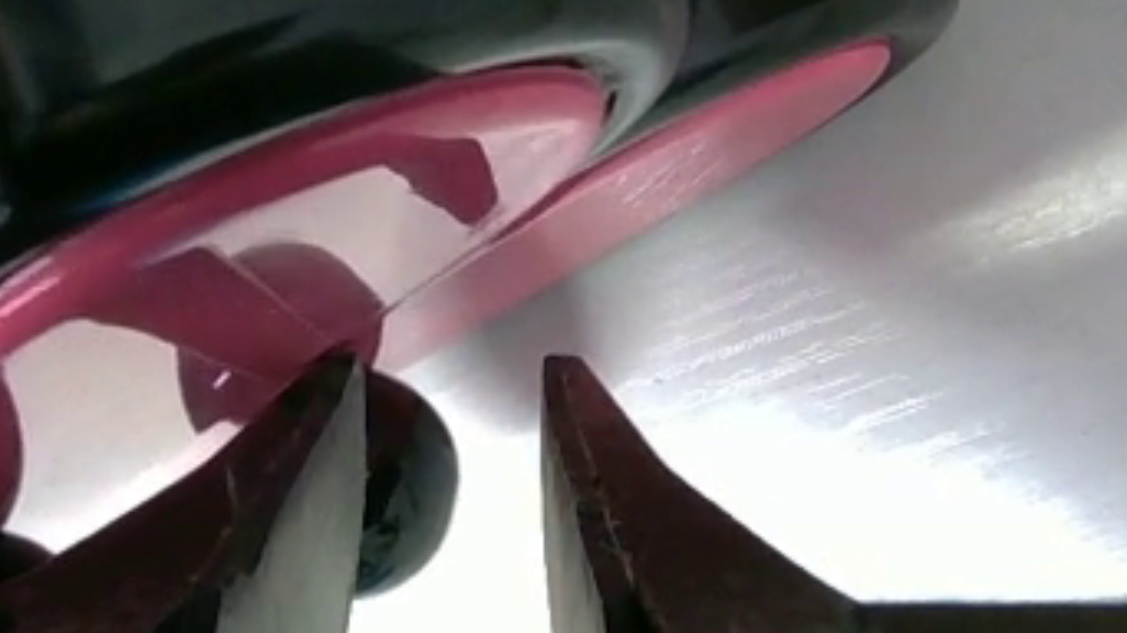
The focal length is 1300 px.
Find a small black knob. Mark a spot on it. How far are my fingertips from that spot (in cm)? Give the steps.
Where the fingertips would meet: at (448, 388), depth ~ 14.9 cm
Small black knob: at (400, 482), depth ~ 16.6 cm
Ahead = object depth - fingertip depth = 16.6 - 14.9 = 1.7 cm
Right of the fingertips ~ -0.7 cm
Down from the fingertips ~ 1.4 cm
Total distance = sqrt(ahead**2 + right**2 + down**2) = sqrt(1.7**2 + (-0.7)**2 + 1.4**2) = 2.3 cm
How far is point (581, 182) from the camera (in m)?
0.128
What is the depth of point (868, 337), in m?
0.162
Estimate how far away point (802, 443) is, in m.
0.169
